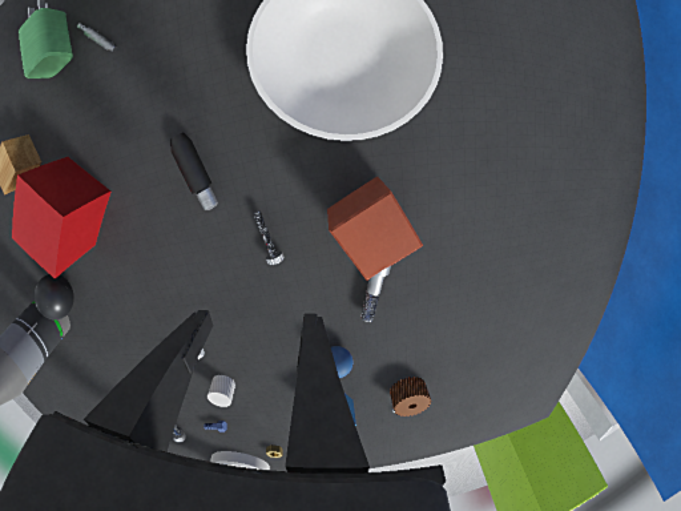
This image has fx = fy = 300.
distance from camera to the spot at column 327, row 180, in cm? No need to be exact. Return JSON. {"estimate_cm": 18}
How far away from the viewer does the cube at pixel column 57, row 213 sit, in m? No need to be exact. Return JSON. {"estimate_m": 0.12}
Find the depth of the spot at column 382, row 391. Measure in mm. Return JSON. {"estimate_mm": 278}
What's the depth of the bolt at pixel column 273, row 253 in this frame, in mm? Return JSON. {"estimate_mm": 191}
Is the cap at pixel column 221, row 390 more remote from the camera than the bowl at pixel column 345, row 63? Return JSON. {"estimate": true}
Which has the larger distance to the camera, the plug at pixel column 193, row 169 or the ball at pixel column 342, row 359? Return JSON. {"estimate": "ball"}
